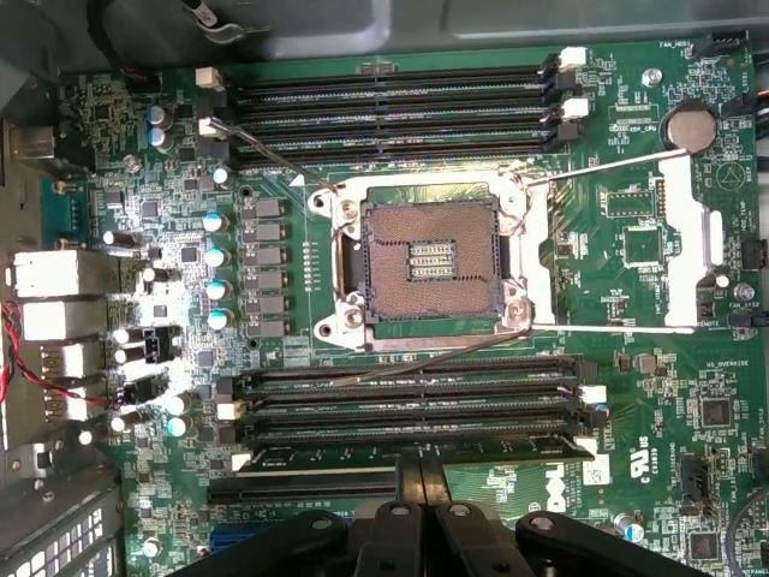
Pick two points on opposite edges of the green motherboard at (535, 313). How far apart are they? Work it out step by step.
Physical size ≈ 25.3 cm
Edges: (180, 328), (758, 304)
Size in pixels = √((758 - 180)² + (328 - 304)²) = 578 px
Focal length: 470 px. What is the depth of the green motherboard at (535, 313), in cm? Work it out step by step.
Distance from the camera = focal length × physical size / size in pixels = 470 × 25.3 / 578 = 20.6 cm
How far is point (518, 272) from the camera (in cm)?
19.9
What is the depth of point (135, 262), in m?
0.21
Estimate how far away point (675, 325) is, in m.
0.16
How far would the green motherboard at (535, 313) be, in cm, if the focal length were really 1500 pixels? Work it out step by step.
Distance from the camera = focal length × physical size / size in pixels = 1500 × 25.3 / 578 = 65.7 cm
